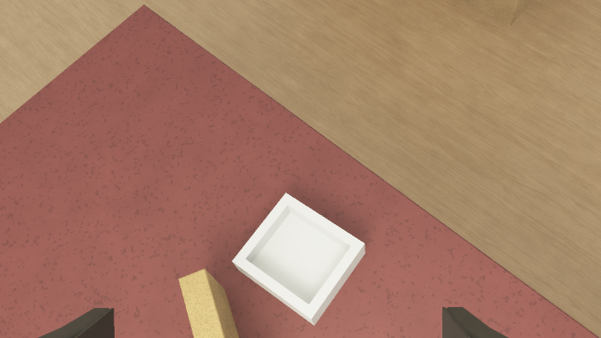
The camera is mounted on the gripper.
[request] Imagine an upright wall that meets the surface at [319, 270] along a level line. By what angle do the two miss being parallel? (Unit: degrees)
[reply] 90°
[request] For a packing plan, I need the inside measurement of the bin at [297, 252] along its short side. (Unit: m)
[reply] 0.063 meters
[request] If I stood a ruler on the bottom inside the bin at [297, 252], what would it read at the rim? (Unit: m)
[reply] 0.020 meters
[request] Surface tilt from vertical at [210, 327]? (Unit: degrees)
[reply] 90°
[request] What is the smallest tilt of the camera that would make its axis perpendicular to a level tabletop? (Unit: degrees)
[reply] 27°
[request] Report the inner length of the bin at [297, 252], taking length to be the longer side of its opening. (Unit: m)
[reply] 0.071 meters
